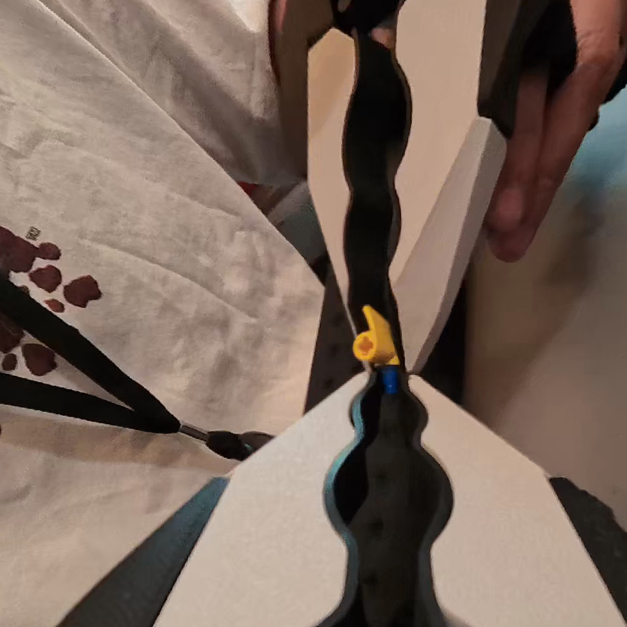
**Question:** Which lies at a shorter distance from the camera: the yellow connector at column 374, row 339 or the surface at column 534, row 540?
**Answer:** the surface at column 534, row 540

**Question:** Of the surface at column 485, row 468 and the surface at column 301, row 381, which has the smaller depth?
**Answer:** the surface at column 485, row 468

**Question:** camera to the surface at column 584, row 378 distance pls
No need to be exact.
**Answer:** 7 inches

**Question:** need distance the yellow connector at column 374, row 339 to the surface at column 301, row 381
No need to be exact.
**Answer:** 7 inches

